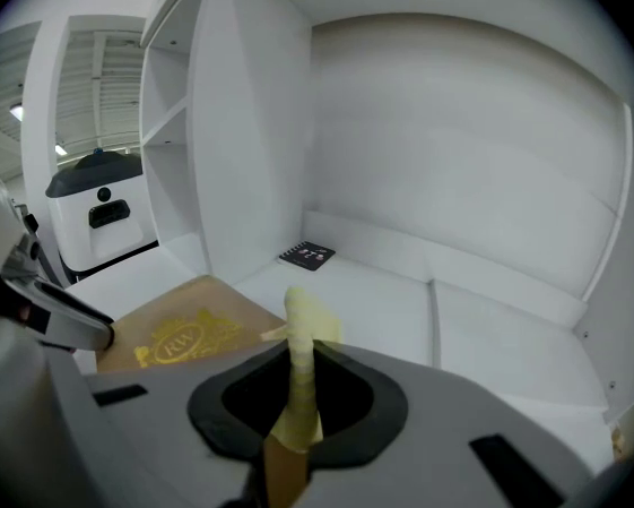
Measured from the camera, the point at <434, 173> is 253 mm away.
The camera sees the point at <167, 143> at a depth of 250 mm.
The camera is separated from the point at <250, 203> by 232 mm.
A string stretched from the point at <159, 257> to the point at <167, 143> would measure 251 mm.
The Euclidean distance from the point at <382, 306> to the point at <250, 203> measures 242 mm.
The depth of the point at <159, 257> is 286 mm.
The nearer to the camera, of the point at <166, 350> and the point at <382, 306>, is the point at <166, 350>.
